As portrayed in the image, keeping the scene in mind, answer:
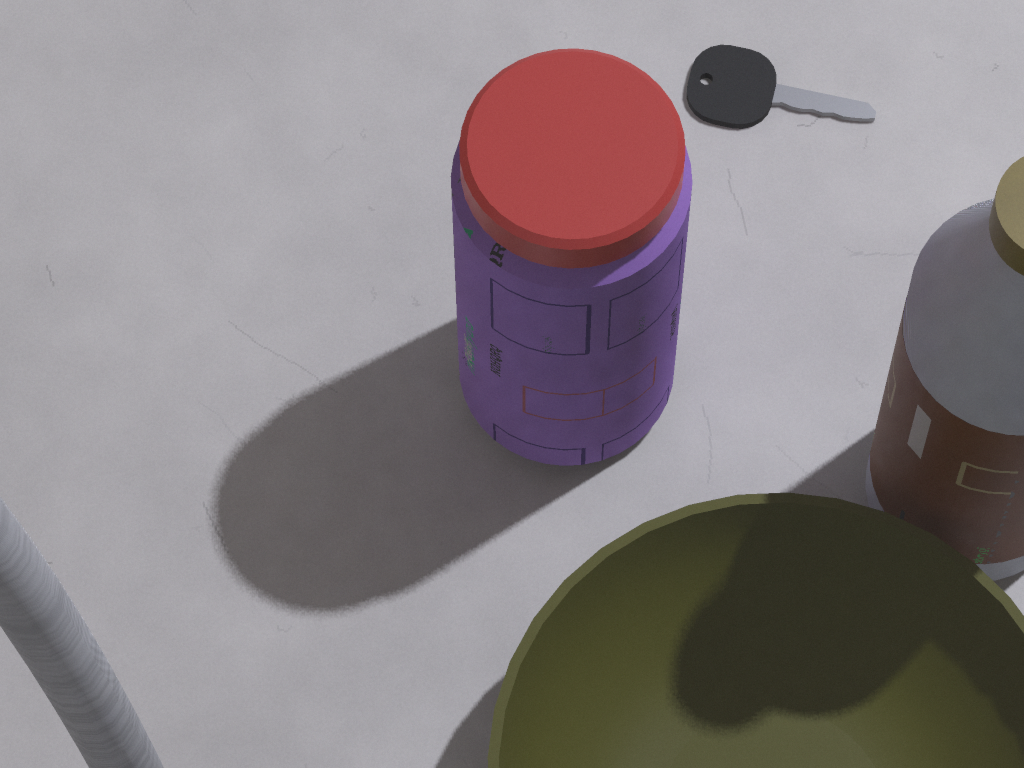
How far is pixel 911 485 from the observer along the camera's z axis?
3.150ft

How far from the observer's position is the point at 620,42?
3.519 feet

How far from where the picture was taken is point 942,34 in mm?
1073

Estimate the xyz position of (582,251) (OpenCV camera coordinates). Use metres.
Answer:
(0.018, -0.034, 0.885)

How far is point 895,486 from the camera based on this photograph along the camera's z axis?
0.972 m

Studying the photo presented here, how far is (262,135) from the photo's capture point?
1060 millimetres

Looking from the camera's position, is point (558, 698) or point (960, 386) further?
point (558, 698)

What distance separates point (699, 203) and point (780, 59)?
0.183 feet

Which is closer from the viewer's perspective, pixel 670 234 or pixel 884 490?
pixel 670 234

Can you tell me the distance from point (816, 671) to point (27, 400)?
0.803 ft

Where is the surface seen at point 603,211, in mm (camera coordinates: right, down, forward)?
(23, -44, 886)

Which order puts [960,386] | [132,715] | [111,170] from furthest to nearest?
[111,170] → [960,386] → [132,715]

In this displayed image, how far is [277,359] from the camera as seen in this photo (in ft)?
3.380

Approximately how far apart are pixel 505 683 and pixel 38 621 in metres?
0.288

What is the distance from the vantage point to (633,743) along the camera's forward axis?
97.6cm

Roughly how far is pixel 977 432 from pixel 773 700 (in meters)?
0.119

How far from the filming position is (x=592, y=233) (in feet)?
2.898
